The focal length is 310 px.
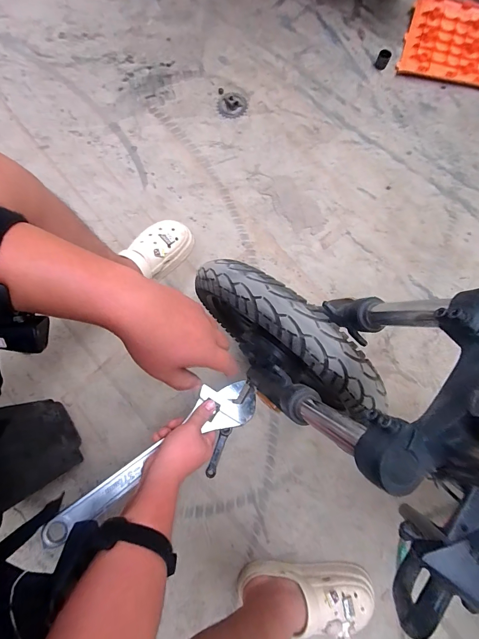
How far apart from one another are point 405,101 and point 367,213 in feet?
1.18

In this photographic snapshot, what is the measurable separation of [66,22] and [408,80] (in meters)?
1.02

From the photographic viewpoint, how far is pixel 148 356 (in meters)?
0.29

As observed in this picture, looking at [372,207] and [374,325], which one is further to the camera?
[372,207]

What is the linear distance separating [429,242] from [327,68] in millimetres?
586

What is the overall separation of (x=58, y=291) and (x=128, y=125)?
83.3cm

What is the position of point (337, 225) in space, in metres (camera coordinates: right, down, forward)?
(0.256, -0.245, 0.818)

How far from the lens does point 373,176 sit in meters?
0.85

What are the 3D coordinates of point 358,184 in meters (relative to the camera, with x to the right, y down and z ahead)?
(0.320, -0.365, 0.846)

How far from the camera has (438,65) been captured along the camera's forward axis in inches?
34.81

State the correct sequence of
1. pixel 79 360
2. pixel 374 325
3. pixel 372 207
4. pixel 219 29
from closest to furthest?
pixel 374 325 < pixel 79 360 < pixel 372 207 < pixel 219 29

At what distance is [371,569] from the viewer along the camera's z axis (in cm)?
67.6

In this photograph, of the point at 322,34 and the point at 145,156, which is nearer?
the point at 145,156

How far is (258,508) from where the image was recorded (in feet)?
2.31

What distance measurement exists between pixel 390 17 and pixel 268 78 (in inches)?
19.44

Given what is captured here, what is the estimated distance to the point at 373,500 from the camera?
0.70m

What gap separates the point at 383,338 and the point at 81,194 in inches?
34.16

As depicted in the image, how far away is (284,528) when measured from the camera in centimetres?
69.3

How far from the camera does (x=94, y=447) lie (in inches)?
28.99

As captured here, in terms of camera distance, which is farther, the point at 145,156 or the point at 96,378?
the point at 145,156

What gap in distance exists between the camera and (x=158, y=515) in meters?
0.36

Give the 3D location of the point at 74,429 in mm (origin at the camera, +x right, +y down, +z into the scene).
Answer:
(-375, 249, 713)

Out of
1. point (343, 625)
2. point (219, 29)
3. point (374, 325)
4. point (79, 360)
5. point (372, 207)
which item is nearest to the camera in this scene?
point (374, 325)
